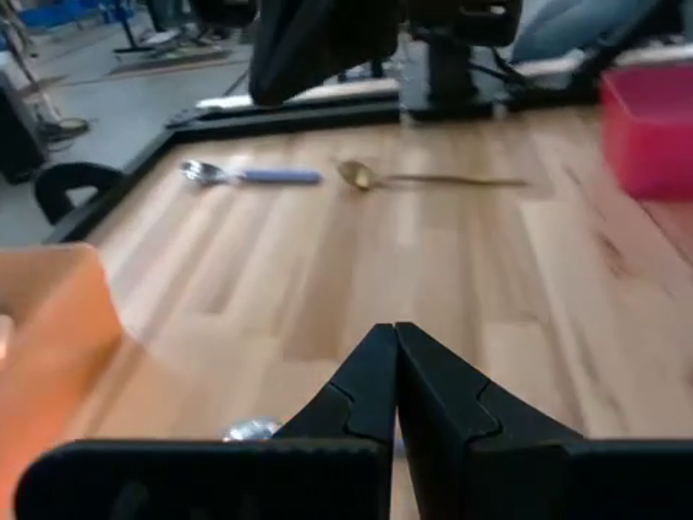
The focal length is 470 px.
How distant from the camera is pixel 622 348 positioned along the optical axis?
0.847 ft

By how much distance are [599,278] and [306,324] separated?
198 mm

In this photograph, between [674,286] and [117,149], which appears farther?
[117,149]

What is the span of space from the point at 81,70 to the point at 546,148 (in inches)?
226.71

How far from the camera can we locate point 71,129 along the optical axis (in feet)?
11.351

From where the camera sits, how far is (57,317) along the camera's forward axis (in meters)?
0.270

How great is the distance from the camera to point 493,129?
0.517 metres

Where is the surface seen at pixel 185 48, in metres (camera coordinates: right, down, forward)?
(-1.822, -2.398, 5.333)

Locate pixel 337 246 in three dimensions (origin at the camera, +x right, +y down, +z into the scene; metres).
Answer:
(-0.007, -0.011, 0.384)

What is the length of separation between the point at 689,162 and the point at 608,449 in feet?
1.292

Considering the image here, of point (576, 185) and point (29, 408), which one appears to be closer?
point (29, 408)

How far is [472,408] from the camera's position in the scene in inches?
2.57

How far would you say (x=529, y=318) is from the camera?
0.288 metres

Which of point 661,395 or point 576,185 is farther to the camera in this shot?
point 576,185

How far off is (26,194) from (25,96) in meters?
1.588

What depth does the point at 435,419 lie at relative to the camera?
7.2cm

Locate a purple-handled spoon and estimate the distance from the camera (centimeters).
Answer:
(246, 175), 51.3 centimeters

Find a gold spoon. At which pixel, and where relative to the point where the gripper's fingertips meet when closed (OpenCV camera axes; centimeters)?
[425,176], offset (6.4, -10.0, 34.4)

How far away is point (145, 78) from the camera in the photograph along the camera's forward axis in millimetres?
4511
